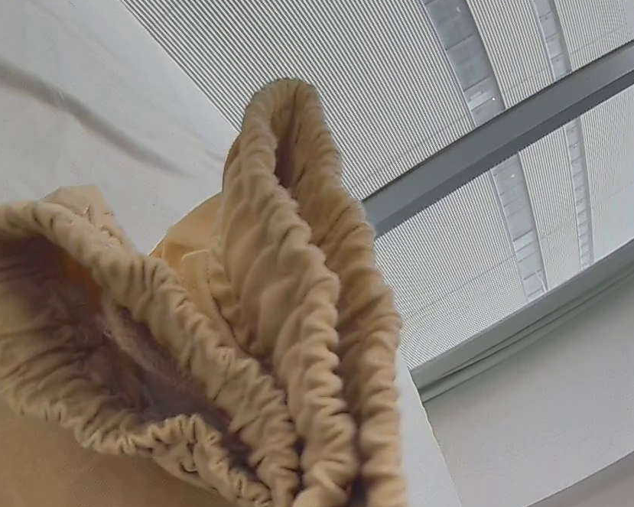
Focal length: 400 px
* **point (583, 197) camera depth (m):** 1.64
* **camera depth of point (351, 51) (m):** 1.16
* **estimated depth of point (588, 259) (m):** 1.89
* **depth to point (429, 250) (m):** 1.62
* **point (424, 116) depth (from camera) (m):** 1.36
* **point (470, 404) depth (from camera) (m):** 1.86
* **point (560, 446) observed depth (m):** 1.55
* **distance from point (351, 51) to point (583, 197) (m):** 1.25
